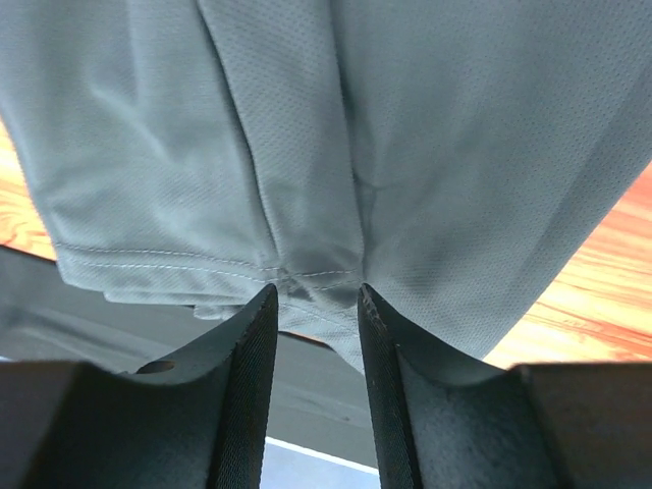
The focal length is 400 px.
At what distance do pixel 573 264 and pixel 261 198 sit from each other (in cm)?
11.3

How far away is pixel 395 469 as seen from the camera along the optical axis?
83 mm

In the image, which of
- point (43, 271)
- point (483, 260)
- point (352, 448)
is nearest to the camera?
point (483, 260)

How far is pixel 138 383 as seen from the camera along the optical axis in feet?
0.14

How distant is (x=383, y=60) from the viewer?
0.355ft

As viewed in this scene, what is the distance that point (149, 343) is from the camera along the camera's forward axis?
0.23 m

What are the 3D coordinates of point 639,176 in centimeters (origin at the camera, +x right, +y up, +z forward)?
(9.5, 2.0, 11.6)

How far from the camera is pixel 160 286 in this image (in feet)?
0.54

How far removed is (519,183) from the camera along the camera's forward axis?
0.12 m

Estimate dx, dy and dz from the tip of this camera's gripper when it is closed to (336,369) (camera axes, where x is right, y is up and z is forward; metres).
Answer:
(0.009, -0.047, 0.061)

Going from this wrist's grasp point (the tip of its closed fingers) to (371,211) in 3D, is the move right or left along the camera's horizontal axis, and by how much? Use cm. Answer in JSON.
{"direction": "right", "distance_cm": 1.9}

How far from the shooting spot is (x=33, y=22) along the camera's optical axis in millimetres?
116

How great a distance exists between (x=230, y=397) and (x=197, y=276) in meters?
0.09

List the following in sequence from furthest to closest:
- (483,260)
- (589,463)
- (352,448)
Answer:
(352,448) → (483,260) → (589,463)

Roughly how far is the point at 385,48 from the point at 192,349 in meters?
0.09

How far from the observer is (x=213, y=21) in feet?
0.30

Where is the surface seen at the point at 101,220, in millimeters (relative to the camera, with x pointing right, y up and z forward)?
(-89, 9, 158)

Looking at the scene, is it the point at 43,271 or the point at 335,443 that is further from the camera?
the point at 335,443

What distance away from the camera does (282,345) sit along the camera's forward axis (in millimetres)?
207

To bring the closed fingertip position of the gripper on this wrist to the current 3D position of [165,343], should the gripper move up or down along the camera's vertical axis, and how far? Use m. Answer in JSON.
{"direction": "down", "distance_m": 0.038}

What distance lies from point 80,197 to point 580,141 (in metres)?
0.17

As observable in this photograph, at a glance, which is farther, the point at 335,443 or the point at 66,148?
the point at 335,443

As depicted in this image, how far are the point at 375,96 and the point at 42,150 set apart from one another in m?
0.12

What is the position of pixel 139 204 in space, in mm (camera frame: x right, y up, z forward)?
(-70, 15, 152)

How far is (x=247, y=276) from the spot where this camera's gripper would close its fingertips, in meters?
0.03

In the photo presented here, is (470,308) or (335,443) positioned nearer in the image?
(470,308)

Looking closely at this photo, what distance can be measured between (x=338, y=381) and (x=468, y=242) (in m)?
0.12
